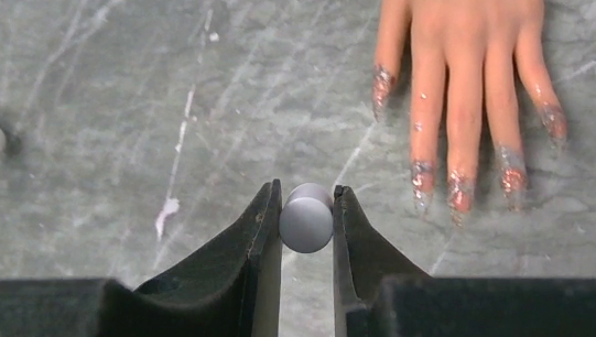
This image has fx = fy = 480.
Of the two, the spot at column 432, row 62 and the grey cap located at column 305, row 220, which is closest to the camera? The grey cap located at column 305, row 220
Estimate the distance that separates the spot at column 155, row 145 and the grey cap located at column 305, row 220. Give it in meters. 0.261 meters
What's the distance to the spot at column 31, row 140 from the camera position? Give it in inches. 16.8 inches
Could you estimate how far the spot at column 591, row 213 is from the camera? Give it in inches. 9.3 inches
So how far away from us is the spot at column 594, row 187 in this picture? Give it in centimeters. 23.5 centimeters
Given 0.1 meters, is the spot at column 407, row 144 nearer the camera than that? No
